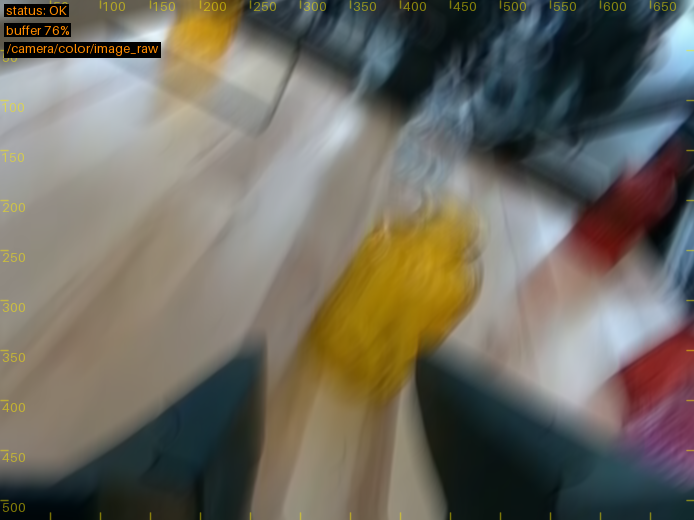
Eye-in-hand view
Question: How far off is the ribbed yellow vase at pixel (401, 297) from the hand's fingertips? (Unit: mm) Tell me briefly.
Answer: From the end effector fingertips to the ribbed yellow vase at pixel (401, 297) it is 146mm.

